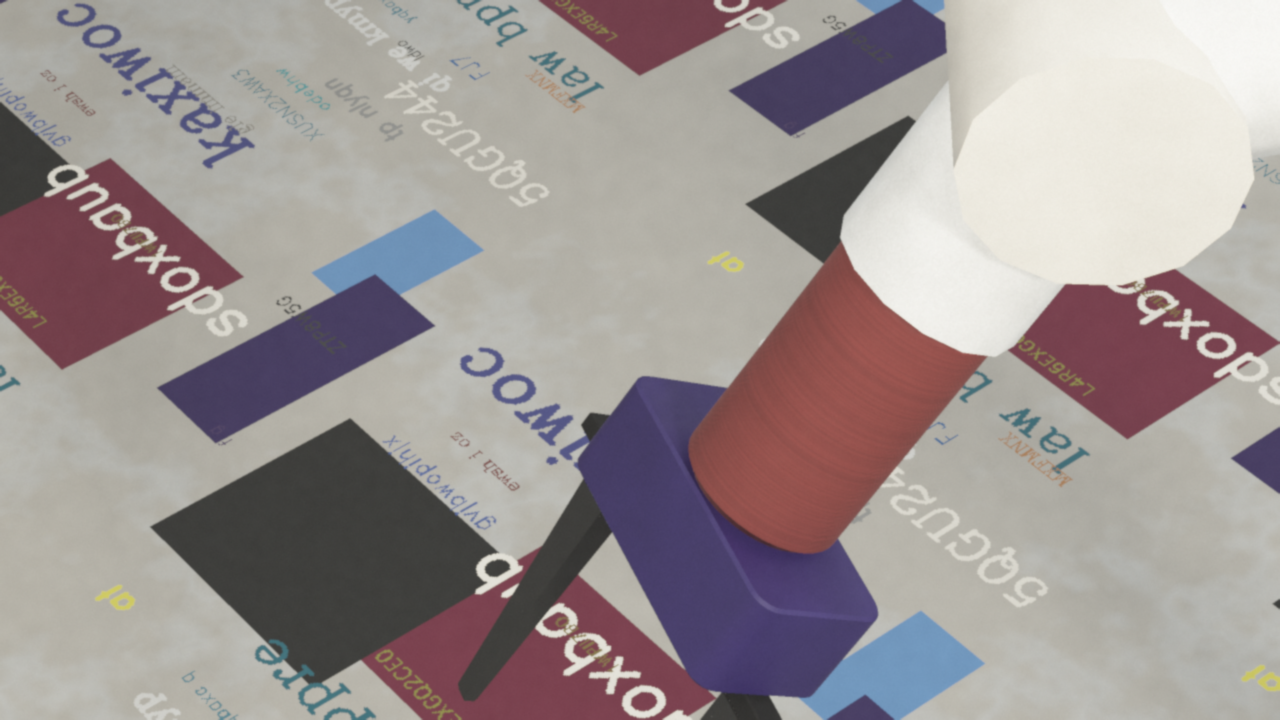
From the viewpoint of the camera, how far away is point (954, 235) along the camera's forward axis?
2.670 feet

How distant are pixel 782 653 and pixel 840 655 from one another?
2.0cm

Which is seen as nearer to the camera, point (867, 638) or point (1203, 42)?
point (1203, 42)

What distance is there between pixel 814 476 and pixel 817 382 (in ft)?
0.086

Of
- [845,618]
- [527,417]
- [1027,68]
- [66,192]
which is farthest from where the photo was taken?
[66,192]

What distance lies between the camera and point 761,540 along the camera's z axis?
868 mm

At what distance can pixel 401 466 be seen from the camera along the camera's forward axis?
1.387 metres

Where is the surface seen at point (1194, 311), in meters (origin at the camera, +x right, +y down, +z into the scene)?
(0.240, -0.021, 1.458)

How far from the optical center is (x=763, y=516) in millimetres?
863

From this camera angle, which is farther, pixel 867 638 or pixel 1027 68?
pixel 867 638

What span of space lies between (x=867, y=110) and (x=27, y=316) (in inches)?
15.60

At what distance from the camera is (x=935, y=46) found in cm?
159.6

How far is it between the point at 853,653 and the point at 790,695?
0.430m

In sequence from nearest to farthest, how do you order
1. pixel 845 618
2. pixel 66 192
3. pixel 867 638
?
1. pixel 845 618
2. pixel 867 638
3. pixel 66 192

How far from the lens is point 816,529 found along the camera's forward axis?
2.846ft

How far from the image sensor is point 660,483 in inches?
34.78

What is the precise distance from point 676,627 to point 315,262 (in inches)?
25.10

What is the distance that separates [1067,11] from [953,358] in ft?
0.331

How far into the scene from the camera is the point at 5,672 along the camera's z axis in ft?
4.276

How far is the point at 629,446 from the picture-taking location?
2.935 ft

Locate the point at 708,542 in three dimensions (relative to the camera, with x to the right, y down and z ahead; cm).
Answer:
(1.8, 4.7, 86.7)

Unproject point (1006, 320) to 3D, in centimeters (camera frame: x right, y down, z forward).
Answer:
(9.0, -1.0, 82.9)

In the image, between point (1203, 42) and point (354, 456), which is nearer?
point (1203, 42)
